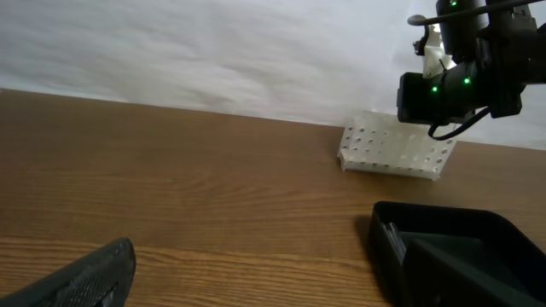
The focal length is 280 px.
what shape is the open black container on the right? it's roughly rectangular with rounded corners.
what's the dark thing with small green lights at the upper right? it looks like part of a black robot arm with a cable.
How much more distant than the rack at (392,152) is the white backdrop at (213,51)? 3.5 inches
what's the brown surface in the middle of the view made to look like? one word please wood
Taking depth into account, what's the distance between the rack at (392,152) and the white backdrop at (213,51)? 15.5 inches
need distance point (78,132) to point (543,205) 32.1 inches
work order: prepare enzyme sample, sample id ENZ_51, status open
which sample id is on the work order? it's ENZ_51
